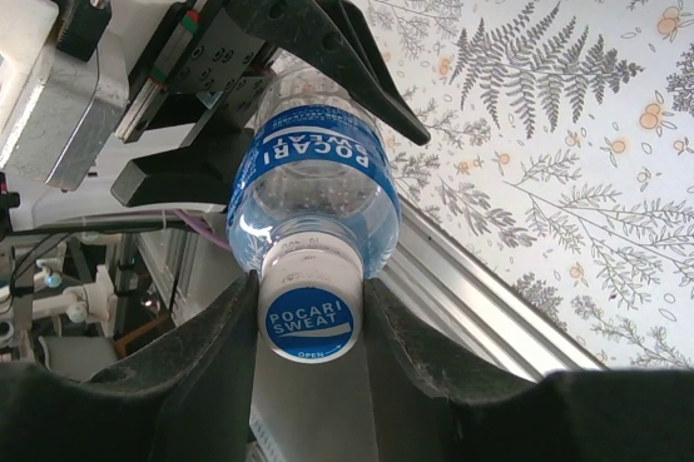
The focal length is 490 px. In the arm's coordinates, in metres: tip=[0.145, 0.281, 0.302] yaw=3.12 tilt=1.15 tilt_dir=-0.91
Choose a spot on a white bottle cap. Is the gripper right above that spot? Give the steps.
White bottle cap: at (310, 316)
Spot straight below the gripper: (677, 230)
Offset right in the picture ≈ 0.012 m (measured parallel to the ground, though from here the point appears left of the landing spot)
Offset up in the picture ≈ -0.007 m
Picture right, in the arm's axes = (cos(yaw), sin(yaw)) = (cos(3.12), sin(3.12)) = (-1.000, 0.022)
Picture up, in the arm's axes = (-sin(yaw), cos(yaw)) = (-0.022, -1.000)
Move = offset right × picture right + offset up × picture up = 0.012 × (-1.000, 0.022) + (-0.007) × (-0.022, -1.000) = (-0.012, 0.007) m
Target = tip + move = (0.145, 0.281) + (-0.012, 0.007) = (0.133, 0.288) m
Distance to move = √((-0.012)² + 0.007²) = 0.014 m
Lined up (within 0.02 m)? 0.014 < 0.02, so yes
